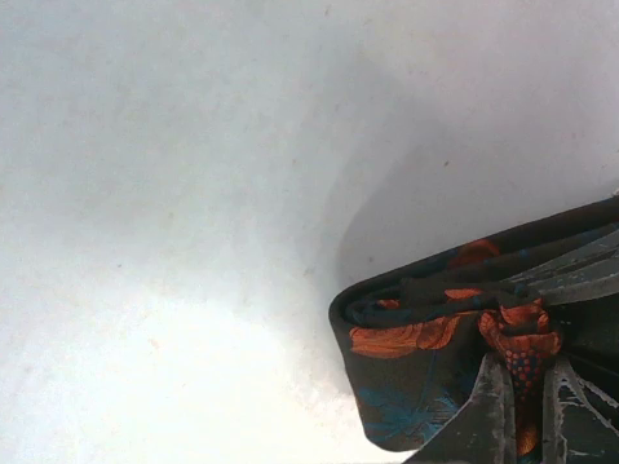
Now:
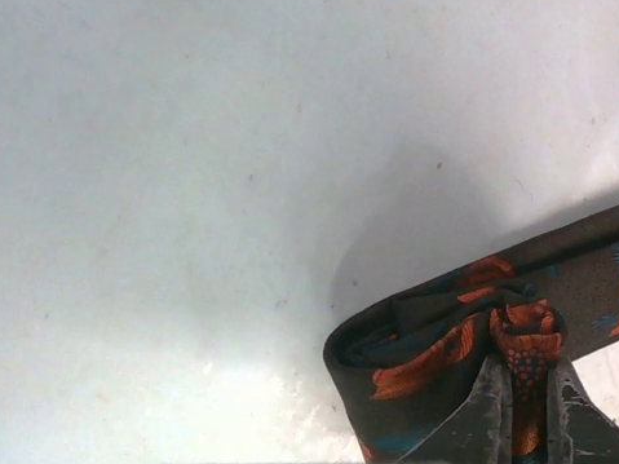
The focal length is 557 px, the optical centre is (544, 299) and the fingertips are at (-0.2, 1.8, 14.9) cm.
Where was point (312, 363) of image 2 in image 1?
[325, 325]
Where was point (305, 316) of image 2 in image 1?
[326, 284]
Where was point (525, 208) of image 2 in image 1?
[514, 202]
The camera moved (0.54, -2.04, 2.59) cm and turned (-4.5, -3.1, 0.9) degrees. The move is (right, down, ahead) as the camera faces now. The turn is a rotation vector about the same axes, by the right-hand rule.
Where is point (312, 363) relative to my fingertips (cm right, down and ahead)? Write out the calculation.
Same point in image 1: (325, 325)
Lens distortion: small
Without the rotation = (325, 325) rotated by (4.5, 3.1, -0.9) degrees = (359, 284)
Parallax in y = 284 - 363 = -79 px
Pixels from centre = 284 - 299 = -15 px
Depth = (focal length × move down - pixels from centre × move ahead) / parallax = (557 × (-2.04) - (-15) × 2.59) / (-79) = (-1136.28 - (-38.85)) / (-79) = -1097.43 / (-79) = 13.9 cm
Right of the camera = (x - centre x) × depth / focal length = (312 - 544) × 13.9 / 557 = -5.8 cm
Down from the camera = (y - centre y) × depth / focal length = (363 - 299) × 13.9 / 557 = 1.6 cm
From the fingertips = (right, down, depth) - fingertips = (-5.8, 1.6, 13.9) - (-0.2, 1.8, 14.9) = (-5.6, -0.2, -1.0) cm
Between the fingers? no
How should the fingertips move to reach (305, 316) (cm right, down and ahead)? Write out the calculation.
Same point in image 1: (326, 284)
Lens distortion: small
Without the rotation = (326, 284) rotated by (4.5, 3.1, -0.9) degrees = (359, 244)
Parallax in y = 244 - 316 = -72 px
Pixels from centre = 244 - 299 = -55 px
Depth = (focal length × move down - pixels from centre × move ahead) / parallax = (557 × (-2.04) - (-55) × 2.59) / (-72) = (-1136.28 - (-142.45)) / (-72) = -993.83 / (-72) = 13.8 cm
Right of the camera = (x - centre x) × depth / focal length = (305 - 544) × 13.8 / 557 = -5.9 cm
Down from the camera = (y - centre y) × depth / focal length = (316 - 299) × 13.8 / 557 = 0.4 cm
From the fingertips = (right, down, depth) - fingertips = (-5.9, 0.4, 13.8) - (-0.2, 1.8, 14.9) = (-5.7, -1.4, -1.1) cm
Between the fingers? no
